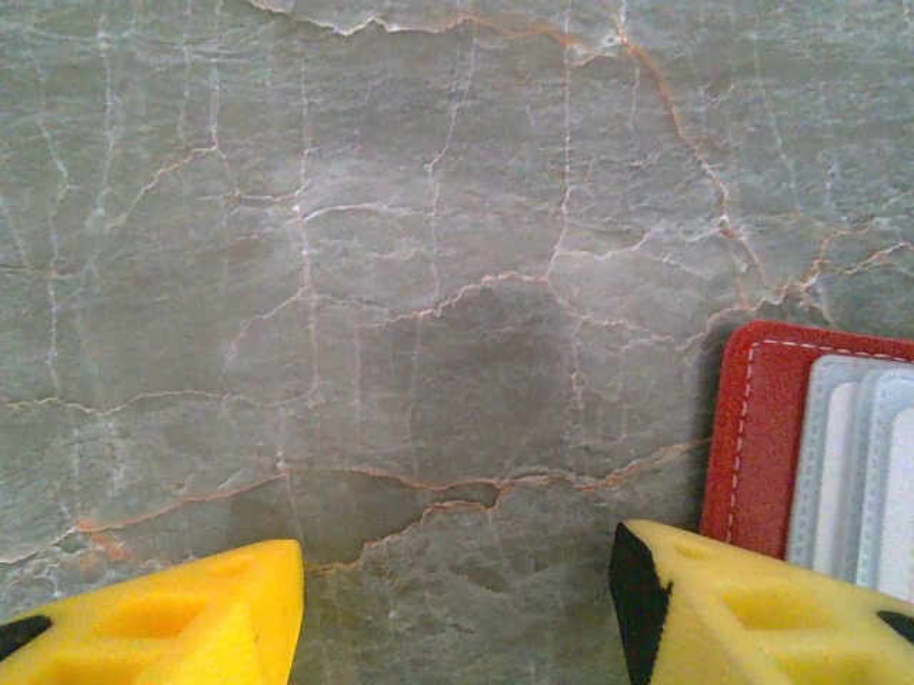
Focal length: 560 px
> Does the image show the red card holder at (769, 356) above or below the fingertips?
Above.
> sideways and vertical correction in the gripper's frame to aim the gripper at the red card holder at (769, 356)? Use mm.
Right 50 millimeters / up 31 millimeters.
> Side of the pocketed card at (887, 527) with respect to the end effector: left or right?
Right.
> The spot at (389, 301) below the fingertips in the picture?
No.
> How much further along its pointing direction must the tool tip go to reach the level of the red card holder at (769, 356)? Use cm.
1.2 centimeters.
